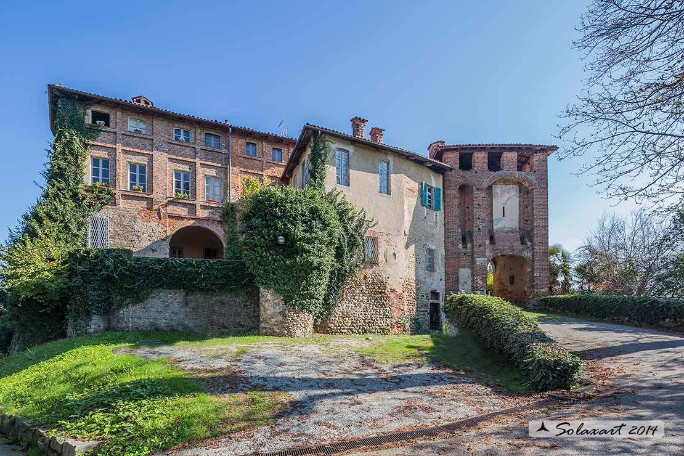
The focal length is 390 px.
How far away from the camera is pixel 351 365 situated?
10.4m

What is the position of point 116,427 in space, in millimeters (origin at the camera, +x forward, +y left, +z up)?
(6113, 3516, -3121)

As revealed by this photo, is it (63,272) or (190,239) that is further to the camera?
(190,239)

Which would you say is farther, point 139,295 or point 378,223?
point 378,223

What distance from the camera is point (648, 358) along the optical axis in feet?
33.3

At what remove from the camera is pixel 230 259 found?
17.0 meters

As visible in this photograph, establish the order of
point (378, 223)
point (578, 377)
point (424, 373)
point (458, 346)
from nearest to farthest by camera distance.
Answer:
point (578, 377) < point (424, 373) < point (458, 346) < point (378, 223)

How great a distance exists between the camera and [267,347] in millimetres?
12172

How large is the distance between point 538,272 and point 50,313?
26.3 metres

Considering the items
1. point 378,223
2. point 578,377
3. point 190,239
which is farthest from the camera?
point 190,239

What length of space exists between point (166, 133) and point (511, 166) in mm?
21876

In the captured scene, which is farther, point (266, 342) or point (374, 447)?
point (266, 342)

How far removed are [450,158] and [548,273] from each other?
9.77 metres

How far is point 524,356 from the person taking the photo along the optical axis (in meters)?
9.30

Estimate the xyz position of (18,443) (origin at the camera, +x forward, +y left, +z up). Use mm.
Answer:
(6988, 5767, -3843)

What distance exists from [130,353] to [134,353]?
98 millimetres

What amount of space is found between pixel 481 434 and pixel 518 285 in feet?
76.1

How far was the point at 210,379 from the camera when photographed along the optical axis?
27.2 ft

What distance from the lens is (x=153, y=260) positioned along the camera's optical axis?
15.3m

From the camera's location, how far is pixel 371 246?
59.7ft

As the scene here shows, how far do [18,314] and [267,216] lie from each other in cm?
1094

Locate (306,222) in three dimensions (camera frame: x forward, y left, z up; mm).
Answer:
(14977, 1355, 200)

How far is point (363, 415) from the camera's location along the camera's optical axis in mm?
6867
